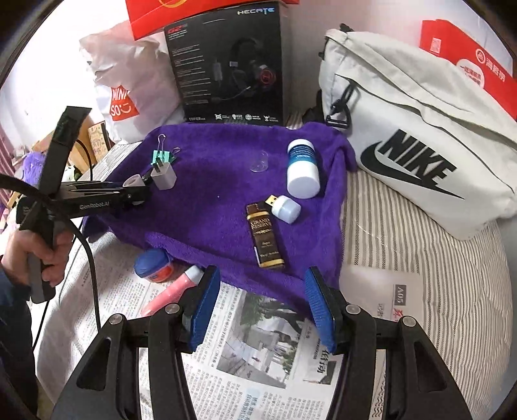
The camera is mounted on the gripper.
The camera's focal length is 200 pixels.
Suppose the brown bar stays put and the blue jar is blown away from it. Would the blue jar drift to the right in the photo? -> no
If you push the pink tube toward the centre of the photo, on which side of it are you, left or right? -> left
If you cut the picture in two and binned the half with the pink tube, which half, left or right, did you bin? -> left
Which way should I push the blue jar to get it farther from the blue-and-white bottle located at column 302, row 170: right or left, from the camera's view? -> left
